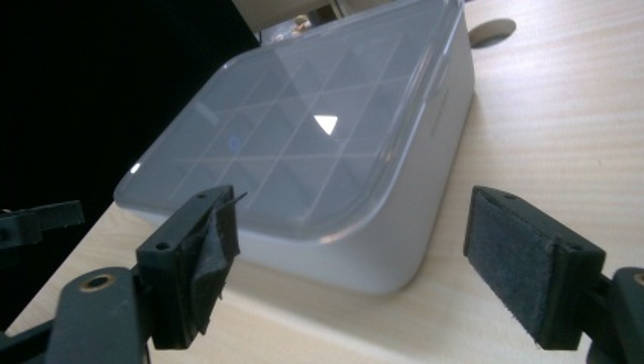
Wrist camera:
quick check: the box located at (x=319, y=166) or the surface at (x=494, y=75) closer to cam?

It looks like the box located at (x=319, y=166) is nearer.

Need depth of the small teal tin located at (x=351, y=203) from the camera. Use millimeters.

I can't answer that: there isn't a small teal tin in the photo.

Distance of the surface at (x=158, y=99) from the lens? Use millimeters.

Around 1151 millimeters.

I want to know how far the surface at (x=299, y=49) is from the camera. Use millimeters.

343 millimeters.

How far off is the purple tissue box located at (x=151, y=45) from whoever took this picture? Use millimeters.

This photo doesn't show any purple tissue box.

